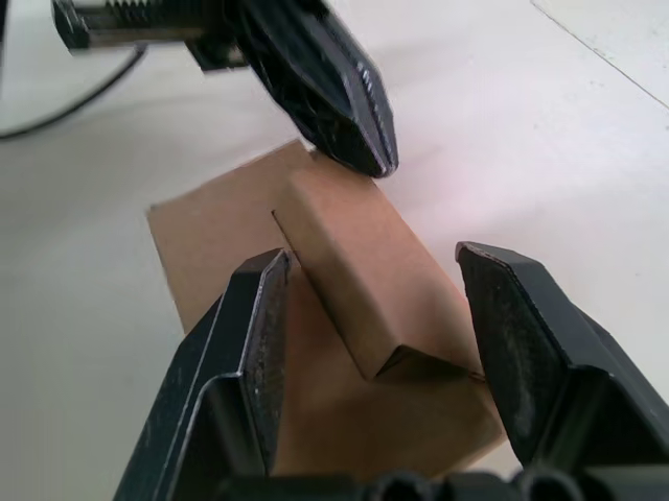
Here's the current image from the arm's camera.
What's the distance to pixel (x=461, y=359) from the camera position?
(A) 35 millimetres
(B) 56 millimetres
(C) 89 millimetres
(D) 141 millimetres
C
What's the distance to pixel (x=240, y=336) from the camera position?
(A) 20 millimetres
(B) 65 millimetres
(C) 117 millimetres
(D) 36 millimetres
B
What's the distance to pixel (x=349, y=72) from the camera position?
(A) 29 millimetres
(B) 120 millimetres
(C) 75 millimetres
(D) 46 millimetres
B
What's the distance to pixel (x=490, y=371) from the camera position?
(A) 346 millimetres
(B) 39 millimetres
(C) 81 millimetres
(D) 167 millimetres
C
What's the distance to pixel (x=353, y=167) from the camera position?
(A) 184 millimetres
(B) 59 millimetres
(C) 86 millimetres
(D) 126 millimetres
D
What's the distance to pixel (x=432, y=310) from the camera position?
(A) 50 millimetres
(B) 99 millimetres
B
